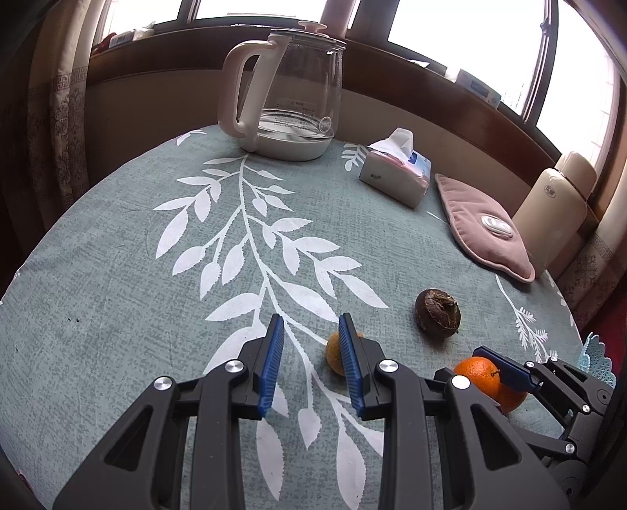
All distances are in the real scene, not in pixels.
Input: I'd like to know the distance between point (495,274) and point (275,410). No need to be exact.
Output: 12 inches.
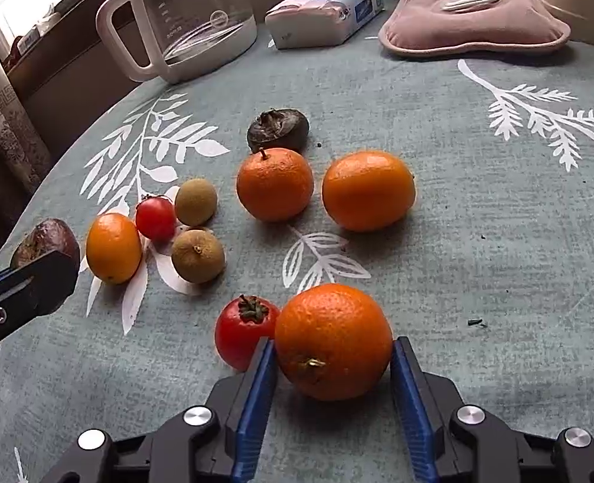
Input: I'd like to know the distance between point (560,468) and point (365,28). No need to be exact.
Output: 17 inches.
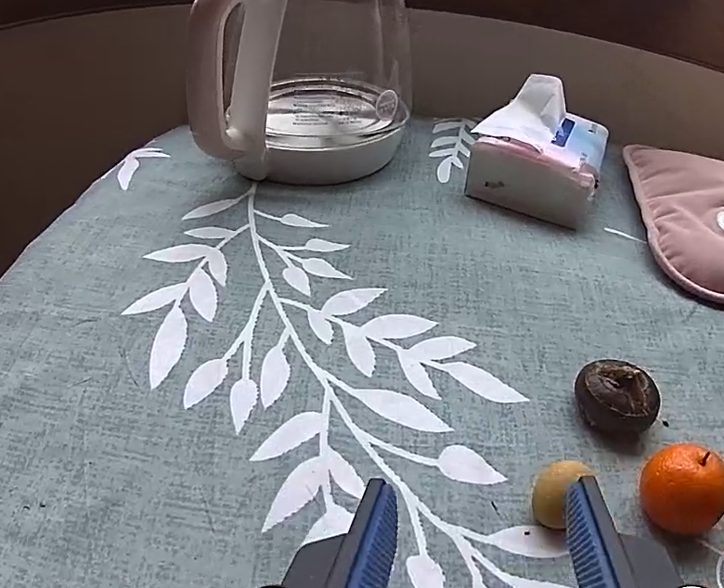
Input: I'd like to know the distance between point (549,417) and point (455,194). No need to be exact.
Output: 9 inches.
